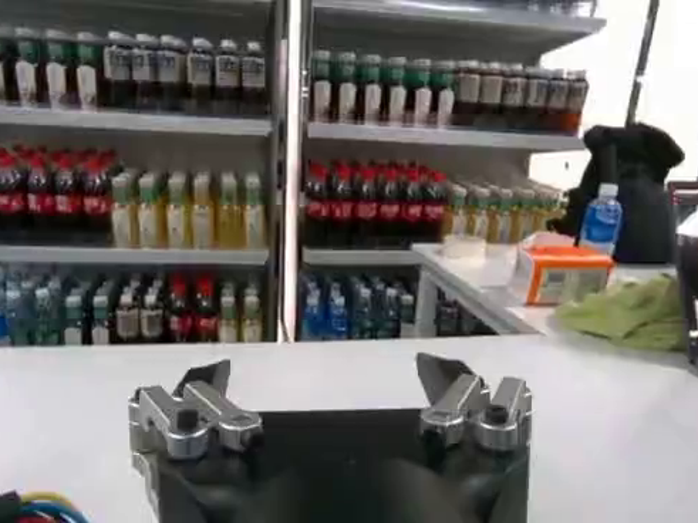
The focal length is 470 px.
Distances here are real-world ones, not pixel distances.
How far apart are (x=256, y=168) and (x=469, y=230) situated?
2.500 feet

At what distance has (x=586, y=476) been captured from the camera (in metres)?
0.412

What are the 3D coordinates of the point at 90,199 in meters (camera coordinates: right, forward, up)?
(-0.705, 1.231, 0.168)

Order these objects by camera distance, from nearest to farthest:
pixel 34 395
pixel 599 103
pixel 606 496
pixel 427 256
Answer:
pixel 606 496 → pixel 34 395 → pixel 427 256 → pixel 599 103

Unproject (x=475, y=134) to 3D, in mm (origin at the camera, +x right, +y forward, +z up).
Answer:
(367, 1410, 371)

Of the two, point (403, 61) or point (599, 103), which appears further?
point (599, 103)

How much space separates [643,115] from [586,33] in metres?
0.948

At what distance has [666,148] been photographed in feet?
4.368

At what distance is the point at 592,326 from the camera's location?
0.728 m

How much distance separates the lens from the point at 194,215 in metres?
1.294

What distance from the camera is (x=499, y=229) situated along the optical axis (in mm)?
1511

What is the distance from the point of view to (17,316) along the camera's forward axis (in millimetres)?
1241

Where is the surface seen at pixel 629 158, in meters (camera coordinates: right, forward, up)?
(0.732, 1.286, 0.270)

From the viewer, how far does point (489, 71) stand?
4.668ft

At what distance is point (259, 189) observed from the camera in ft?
4.401

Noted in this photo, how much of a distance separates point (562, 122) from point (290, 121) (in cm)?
89.0

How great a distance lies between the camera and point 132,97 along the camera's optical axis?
1.246 m

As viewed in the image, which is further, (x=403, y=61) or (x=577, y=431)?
(x=403, y=61)

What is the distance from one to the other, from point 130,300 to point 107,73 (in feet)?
2.026

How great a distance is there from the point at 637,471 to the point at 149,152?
1543 mm

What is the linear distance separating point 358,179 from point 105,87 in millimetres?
742

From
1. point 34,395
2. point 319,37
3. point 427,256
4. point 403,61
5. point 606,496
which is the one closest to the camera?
point 606,496

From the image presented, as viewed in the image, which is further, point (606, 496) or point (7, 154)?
point (7, 154)
